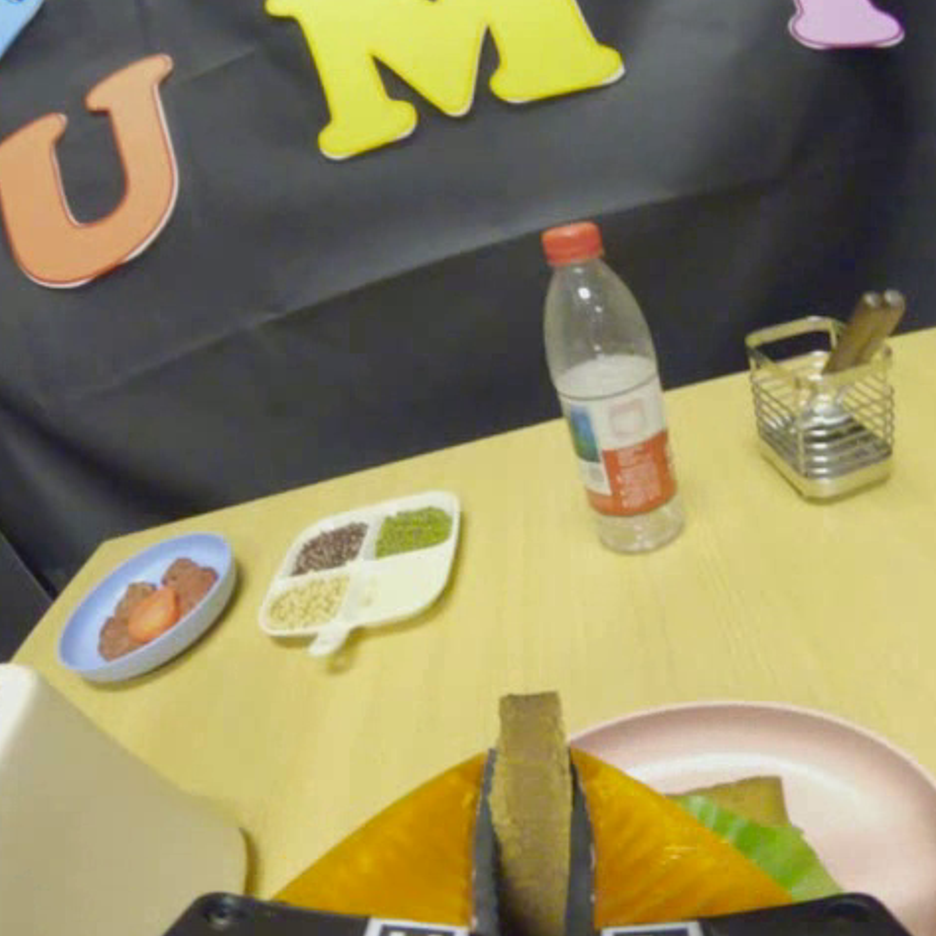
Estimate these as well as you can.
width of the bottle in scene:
56 millimeters
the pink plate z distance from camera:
191 millimeters
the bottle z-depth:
340 millimeters
